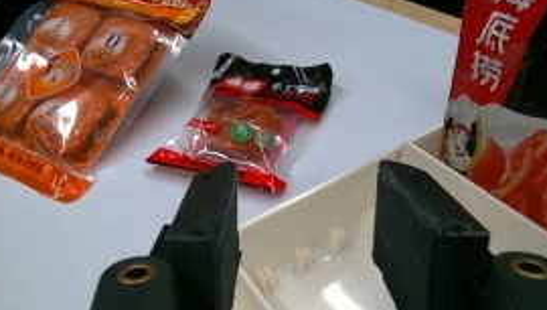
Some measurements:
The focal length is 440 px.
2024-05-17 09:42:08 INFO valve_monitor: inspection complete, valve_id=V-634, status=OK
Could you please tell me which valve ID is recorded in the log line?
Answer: V-634
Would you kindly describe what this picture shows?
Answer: A black two-jaw gripper is held over a cream-coloured plastic tray, with several colourful food packets around it on a pale surface.
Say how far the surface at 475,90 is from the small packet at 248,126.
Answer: 165 millimeters
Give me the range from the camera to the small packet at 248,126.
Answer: 338 millimeters
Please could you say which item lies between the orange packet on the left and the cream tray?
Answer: A small black, red and clear packet lies between them.
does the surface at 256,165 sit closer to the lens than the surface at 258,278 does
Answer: no
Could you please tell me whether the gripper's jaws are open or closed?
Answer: Open
